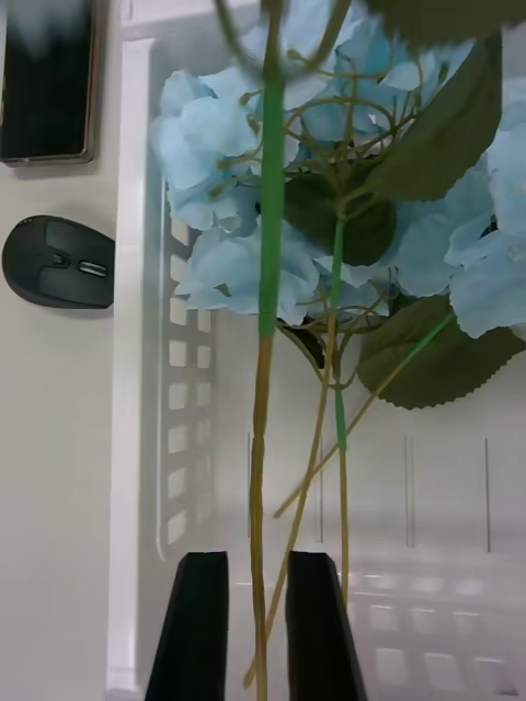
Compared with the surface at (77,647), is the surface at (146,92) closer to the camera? Yep
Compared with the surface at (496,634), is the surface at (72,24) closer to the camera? Nope
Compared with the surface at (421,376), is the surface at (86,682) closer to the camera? Nope
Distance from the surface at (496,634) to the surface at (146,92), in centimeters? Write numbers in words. Thirty-six centimetres
